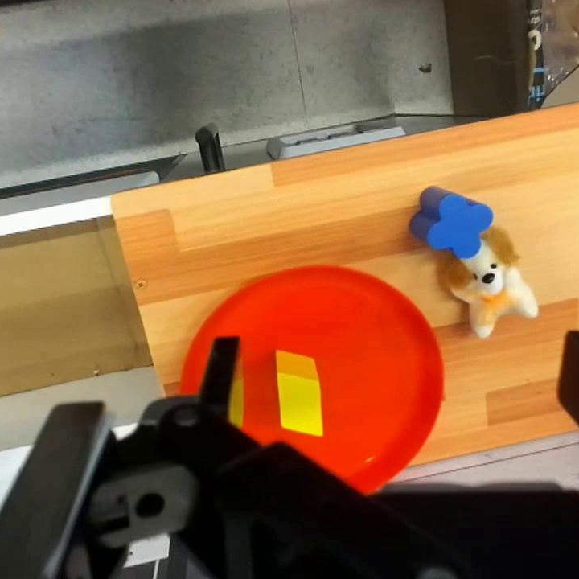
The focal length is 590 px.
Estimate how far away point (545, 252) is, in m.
0.418
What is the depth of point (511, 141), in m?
0.398
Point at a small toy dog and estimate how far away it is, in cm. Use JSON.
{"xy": [497, 290], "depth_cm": 37.1}
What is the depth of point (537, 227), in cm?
41.4
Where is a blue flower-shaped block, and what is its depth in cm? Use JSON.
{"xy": [457, 225], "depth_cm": 36.0}
